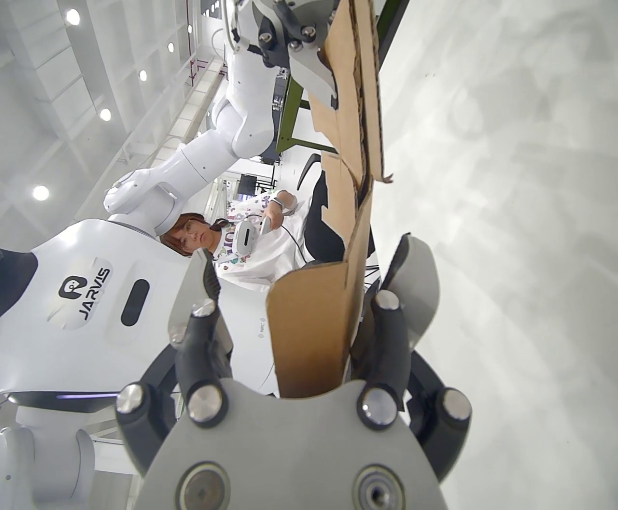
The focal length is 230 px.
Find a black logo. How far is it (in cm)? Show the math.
Position in the image: (71, 284)
Endpoints: (67, 298), (78, 276)
Size in the image = sqrt((78 - 67)^2 + (298 - 276)^2) = 25 px
Real size: about 3.1 cm
Distance from the camera = focal length * real size / size in the image = 230 * 3.1 / 25 = 28.5 cm
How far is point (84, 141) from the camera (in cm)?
394.4
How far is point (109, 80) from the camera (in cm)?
402.9
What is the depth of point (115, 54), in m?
3.97
